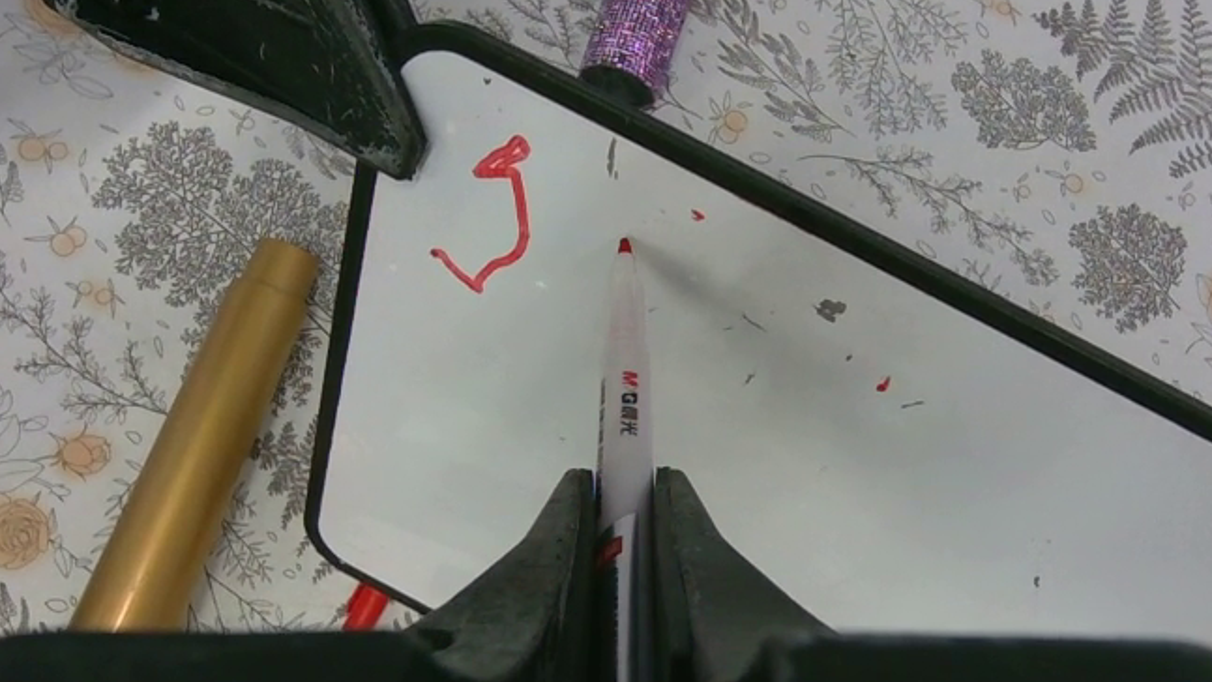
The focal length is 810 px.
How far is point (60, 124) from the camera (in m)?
0.35
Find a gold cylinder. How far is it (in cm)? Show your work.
Location: (167, 529)
Endpoints: (162, 427), (240, 463)
Size in the image = √((240 - 162)² + (463 - 427)²) = 86 px
Physical size ≈ 3.1 cm
Distance from the camera = focal length × physical size / size in the image = 810 × 3.1 / 86 = 29.2 cm
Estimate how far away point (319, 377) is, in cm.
34.2
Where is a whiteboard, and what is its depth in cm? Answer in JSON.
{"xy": [967, 497], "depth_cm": 20.5}
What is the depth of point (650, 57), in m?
0.35
